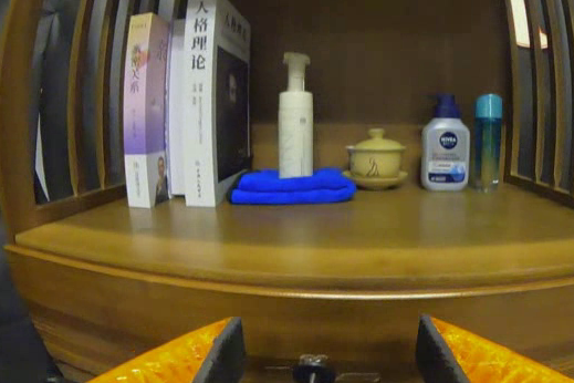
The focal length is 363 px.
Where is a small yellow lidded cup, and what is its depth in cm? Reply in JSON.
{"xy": [377, 160], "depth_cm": 44.3}
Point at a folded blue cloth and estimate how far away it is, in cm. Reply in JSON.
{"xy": [292, 187], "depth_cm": 37.9}
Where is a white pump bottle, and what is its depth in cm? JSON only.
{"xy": [295, 116], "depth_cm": 42.7}
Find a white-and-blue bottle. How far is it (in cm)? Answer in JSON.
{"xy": [446, 146], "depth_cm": 44.2}
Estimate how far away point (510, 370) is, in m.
0.096
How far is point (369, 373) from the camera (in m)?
0.186
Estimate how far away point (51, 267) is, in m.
0.192
